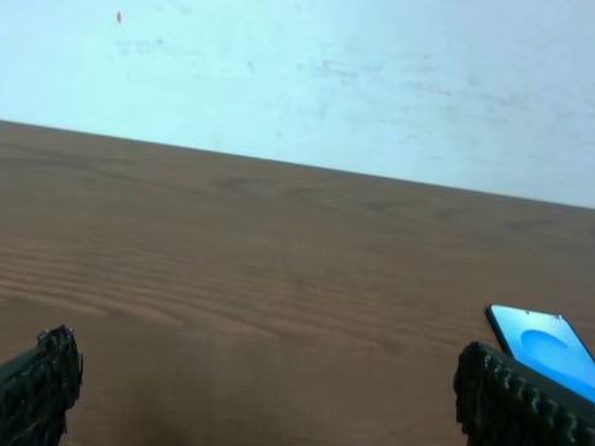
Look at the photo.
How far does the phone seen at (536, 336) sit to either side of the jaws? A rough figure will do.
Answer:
24 centimeters to the right
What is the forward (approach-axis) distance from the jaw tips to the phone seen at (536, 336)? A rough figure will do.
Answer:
20 centimeters
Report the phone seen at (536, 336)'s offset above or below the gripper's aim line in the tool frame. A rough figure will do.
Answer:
17 centimeters down
